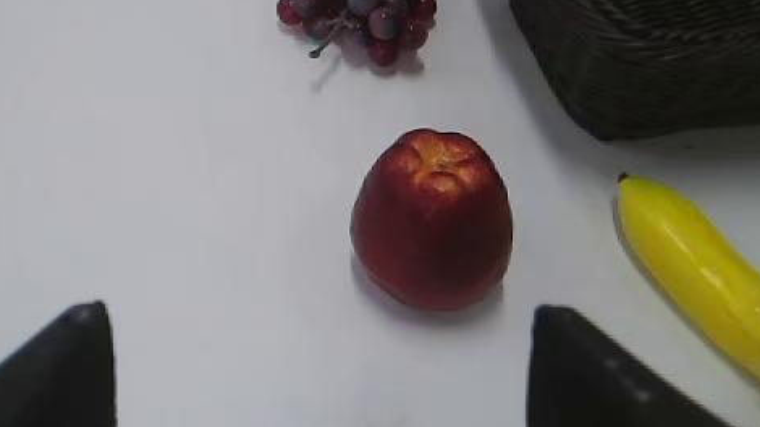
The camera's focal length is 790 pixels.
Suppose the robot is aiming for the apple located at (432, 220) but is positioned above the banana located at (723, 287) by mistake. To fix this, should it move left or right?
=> left
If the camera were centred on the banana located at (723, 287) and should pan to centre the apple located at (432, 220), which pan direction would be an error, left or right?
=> right
